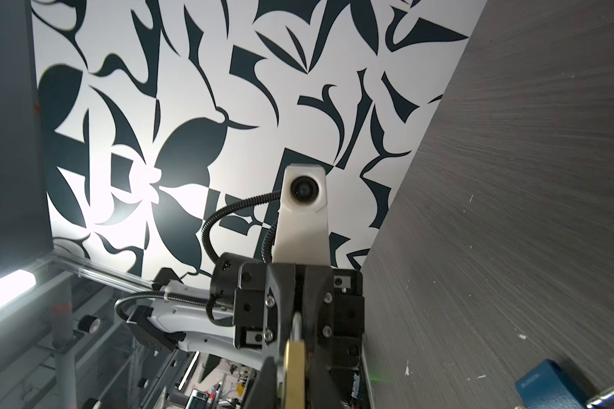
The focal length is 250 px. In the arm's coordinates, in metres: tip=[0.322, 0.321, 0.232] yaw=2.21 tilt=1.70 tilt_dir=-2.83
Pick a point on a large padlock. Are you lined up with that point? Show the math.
Large padlock: pixel (560, 408)
Spot straight below the gripper: right of the image
Error right in the image: about -0.002 m
Error up in the image: about 0.071 m
Image right, in the arm's axes = (cos(yaw), sin(yaw)) = (cos(2.21), sin(2.21)) = (-0.597, 0.803)
Image up, in the arm's axes = (-sin(yaw), cos(yaw)) = (-0.803, -0.597)
Move = error right * image right + error up * image up = -0.002 * (-0.597, 0.803) + 0.071 * (-0.803, -0.597) = (-0.056, -0.044) m
New position = tip + move = (0.322, 0.321) + (-0.056, -0.044) = (0.266, 0.277) m
Length of the move = sqrt((-0.056)^2 + (-0.044)^2) = 0.071 m
Lined up (within 0.02 m)? 0.071 >= 0.02, so no
